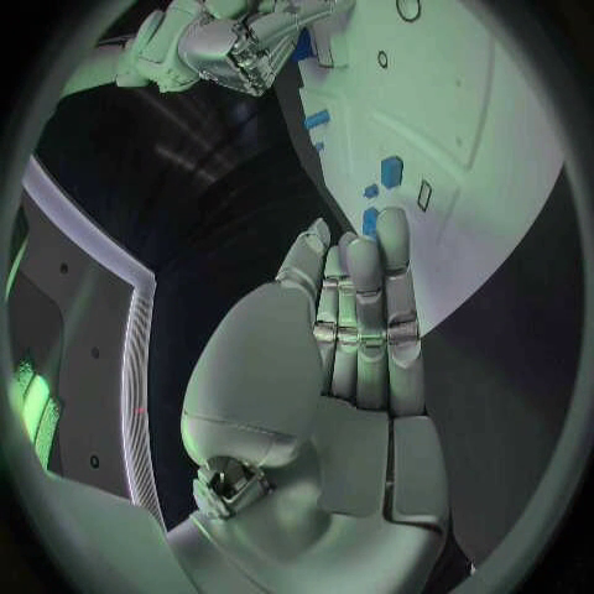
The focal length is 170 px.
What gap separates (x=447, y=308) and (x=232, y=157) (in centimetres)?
127.0

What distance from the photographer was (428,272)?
152mm

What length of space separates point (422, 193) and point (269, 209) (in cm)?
100.2

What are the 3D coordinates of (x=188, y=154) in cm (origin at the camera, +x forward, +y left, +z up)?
(82.6, 74.9, 78.4)

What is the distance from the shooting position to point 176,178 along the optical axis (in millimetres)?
920

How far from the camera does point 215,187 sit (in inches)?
41.76

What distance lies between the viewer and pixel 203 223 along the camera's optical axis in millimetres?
1186

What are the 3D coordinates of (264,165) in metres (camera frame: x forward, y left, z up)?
(1.014, 0.241, 0.742)

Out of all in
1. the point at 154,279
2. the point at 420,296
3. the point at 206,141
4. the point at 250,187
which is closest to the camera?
the point at 420,296

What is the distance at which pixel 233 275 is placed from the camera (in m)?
0.987

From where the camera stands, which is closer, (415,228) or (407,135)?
(407,135)

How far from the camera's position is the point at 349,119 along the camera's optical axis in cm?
16.0

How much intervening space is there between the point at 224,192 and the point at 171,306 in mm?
910

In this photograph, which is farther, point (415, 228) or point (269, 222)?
point (269, 222)

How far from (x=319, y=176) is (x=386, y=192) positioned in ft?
1.040

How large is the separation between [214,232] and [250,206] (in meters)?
0.347

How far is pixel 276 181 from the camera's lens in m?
1.032

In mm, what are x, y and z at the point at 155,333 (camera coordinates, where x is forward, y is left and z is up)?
(1286, 1433, -289)

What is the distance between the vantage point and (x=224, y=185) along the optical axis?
1.063m

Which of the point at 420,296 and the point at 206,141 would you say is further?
the point at 206,141

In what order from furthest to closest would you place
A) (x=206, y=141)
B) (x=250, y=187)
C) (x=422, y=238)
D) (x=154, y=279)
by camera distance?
(x=154, y=279)
(x=250, y=187)
(x=206, y=141)
(x=422, y=238)

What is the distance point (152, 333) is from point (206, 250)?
995mm

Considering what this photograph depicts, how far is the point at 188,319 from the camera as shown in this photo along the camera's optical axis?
1085 millimetres
